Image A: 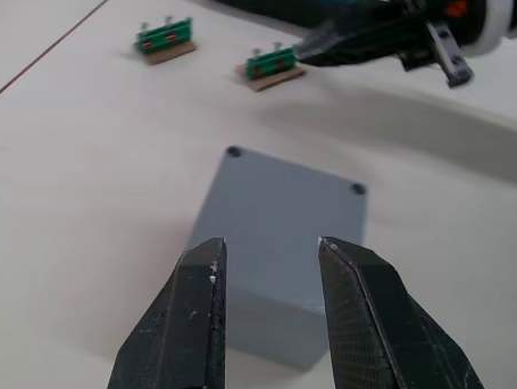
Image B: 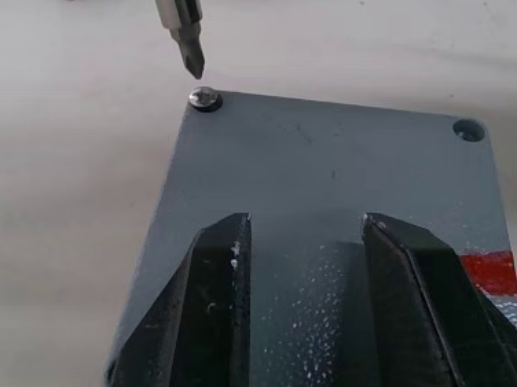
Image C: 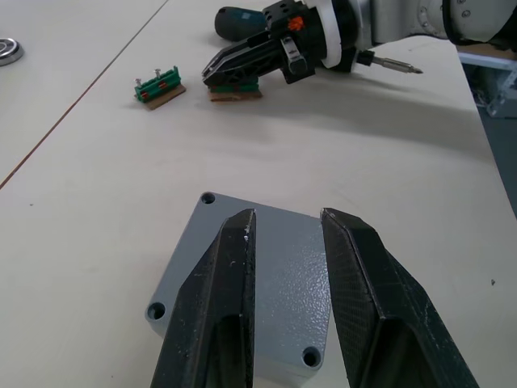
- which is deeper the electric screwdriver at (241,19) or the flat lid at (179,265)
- the electric screwdriver
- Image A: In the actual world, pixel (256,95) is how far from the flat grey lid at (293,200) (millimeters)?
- approx. 158 mm
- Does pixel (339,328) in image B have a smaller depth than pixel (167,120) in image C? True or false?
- true
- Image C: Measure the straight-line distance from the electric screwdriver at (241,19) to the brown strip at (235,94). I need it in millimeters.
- approx. 94 mm
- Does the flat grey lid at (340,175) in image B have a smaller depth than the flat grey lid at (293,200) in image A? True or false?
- true
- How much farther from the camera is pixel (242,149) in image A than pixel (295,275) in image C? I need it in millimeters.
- 71 mm
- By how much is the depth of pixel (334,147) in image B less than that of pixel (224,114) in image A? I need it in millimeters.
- 201 mm
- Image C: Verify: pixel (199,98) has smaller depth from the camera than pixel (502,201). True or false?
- false
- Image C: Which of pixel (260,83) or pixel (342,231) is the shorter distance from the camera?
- pixel (342,231)
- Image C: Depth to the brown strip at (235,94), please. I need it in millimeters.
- approx. 309 mm
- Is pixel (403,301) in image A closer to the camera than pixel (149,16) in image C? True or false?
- true
